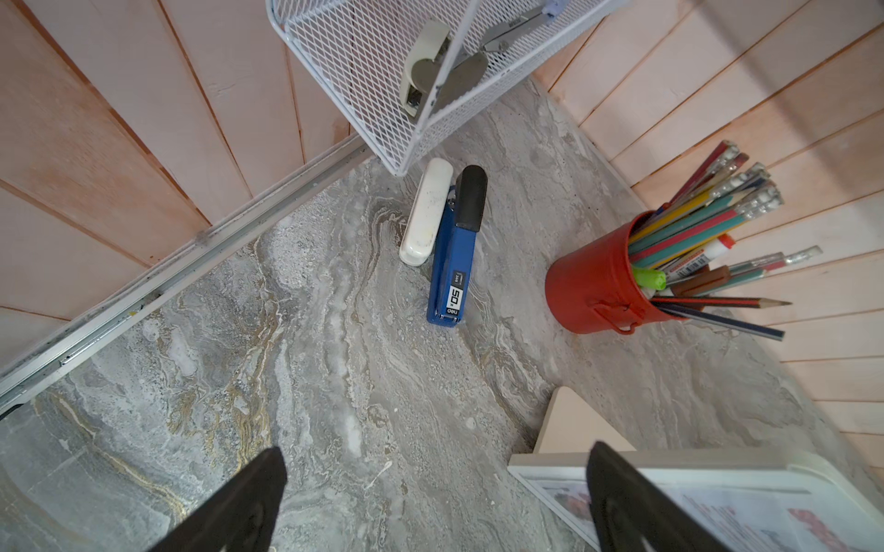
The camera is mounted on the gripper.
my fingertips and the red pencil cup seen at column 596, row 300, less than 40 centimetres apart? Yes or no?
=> Yes.
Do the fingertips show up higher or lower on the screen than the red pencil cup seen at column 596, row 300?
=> Lower.
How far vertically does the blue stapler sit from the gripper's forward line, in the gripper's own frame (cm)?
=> 1.6 centimetres up.
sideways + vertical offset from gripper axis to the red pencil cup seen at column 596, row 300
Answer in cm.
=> 15.3 centimetres right, 5.8 centimetres down.
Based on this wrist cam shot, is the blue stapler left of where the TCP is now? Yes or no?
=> No.
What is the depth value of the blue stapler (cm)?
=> ~29.4 centimetres.
